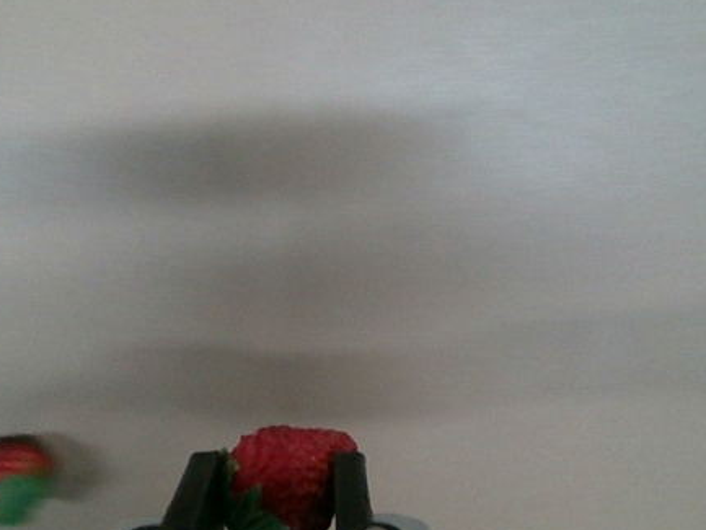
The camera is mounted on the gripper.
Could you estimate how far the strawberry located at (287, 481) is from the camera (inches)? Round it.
I'd say 6 in.
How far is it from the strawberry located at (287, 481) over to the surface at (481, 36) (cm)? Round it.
They're about 16 cm apart.
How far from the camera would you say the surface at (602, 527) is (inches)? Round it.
It's 10 in away.
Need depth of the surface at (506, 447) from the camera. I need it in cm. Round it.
I'd say 25 cm.
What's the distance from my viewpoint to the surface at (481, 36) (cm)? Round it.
It's about 22 cm away.
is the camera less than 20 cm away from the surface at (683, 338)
no
